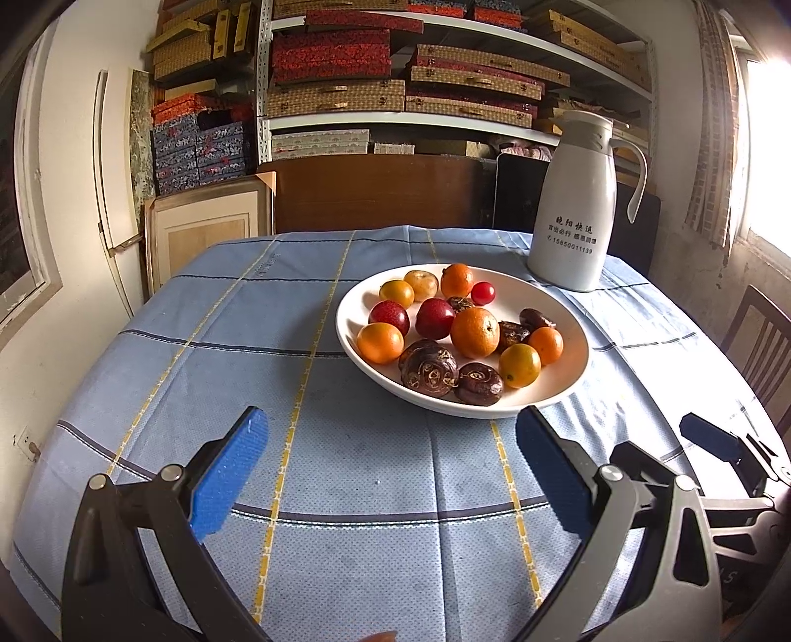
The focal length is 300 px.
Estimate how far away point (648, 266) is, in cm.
112.9
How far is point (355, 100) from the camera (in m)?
0.904
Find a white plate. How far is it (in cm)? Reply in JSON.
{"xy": [556, 382], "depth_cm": 24.0}
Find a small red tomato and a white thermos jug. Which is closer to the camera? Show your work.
Small red tomato: pixel (391, 313), depth ≈ 27.9 cm
White thermos jug: pixel (575, 217), depth ≈ 38.1 cm
Comparison: 27.9 < 38.1
Answer: small red tomato
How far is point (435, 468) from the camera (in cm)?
19.3
